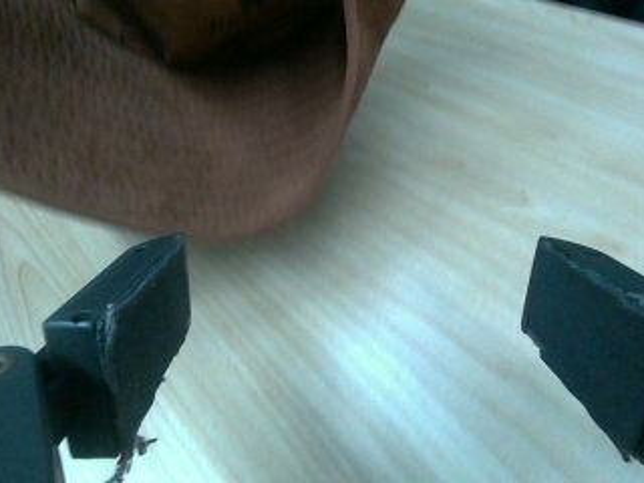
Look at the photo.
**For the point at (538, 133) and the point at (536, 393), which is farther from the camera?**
I'd go with the point at (538, 133).

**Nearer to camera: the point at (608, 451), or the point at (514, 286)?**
The point at (608, 451), I think.

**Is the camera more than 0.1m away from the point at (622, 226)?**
yes

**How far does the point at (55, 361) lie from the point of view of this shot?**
Looks like 0.064m.

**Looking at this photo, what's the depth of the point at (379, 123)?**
Estimated at 0.296m.

